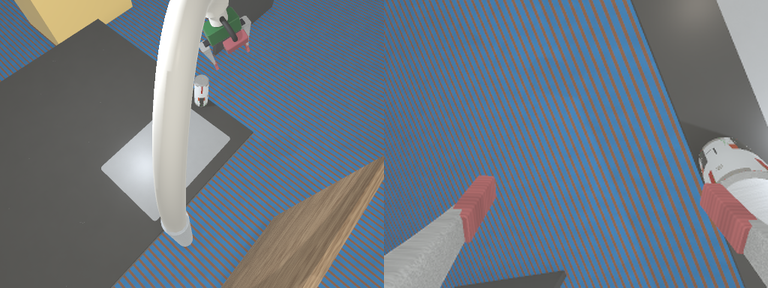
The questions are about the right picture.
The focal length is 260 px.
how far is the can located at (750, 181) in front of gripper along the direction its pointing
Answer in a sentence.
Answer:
Moving straight along its axis, the tool tip reaches the level of the can located at (750, 181) after 5.5 centimeters.
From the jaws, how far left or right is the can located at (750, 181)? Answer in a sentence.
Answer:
The horizontal offset in the image from the tool tip to the can located at (750, 181) is 11.1 centimeters to the right.
